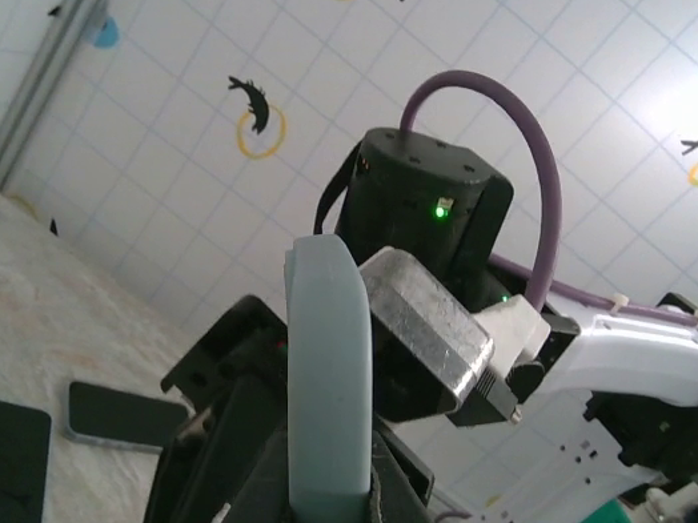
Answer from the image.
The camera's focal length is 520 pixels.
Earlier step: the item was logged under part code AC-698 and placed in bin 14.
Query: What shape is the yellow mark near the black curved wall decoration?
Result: It is a ring, roughly circular.
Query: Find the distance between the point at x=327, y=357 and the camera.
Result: 7.1 cm.
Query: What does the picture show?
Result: A tilted view of a pale blue-grey object in front of black and metal robot parts, with dark flat phone-like objects on a pale surface and a white tiled or gridded wall behind.
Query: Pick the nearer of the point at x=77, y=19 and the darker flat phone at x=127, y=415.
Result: The darker flat phone at x=127, y=415.
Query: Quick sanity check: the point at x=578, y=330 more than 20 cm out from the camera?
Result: Yep.
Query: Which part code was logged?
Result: AC-698
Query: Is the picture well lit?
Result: Yes, it is brightly lit, with a glare spot on the wall at the upper right.
